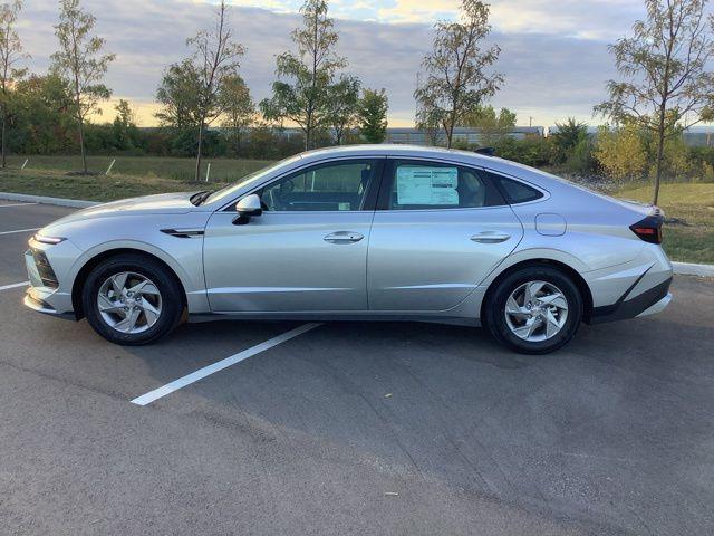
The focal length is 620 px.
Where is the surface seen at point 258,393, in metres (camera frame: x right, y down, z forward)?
(-0.65, 0.83, 4.12)

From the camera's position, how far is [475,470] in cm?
323

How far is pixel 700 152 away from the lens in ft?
128

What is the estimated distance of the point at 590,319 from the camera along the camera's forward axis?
492 cm

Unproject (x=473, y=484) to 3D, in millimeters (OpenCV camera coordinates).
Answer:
(582, 1078, 3107)

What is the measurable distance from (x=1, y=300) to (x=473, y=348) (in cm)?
457

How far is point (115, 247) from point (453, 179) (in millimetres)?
2678

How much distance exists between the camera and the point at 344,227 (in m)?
4.75

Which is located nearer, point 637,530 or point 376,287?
point 637,530

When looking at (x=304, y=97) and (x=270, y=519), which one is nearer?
(x=270, y=519)

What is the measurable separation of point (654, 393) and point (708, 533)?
161 centimetres

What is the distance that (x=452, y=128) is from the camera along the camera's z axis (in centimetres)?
1327

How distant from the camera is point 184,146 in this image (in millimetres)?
59500

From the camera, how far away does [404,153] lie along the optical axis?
4.96 meters

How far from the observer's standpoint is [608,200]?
4953 mm

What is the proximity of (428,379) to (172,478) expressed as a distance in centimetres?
197

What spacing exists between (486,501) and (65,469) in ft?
6.89

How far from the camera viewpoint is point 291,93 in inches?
639

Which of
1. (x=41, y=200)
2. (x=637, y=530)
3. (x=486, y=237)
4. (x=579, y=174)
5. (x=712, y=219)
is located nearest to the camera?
(x=637, y=530)

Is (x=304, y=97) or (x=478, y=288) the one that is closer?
(x=478, y=288)

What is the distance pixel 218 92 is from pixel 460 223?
14.4 metres

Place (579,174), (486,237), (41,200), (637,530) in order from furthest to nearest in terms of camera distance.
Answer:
(579,174) → (41,200) → (486,237) → (637,530)

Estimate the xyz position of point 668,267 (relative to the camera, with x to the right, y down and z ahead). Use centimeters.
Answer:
(247, 0, 493)
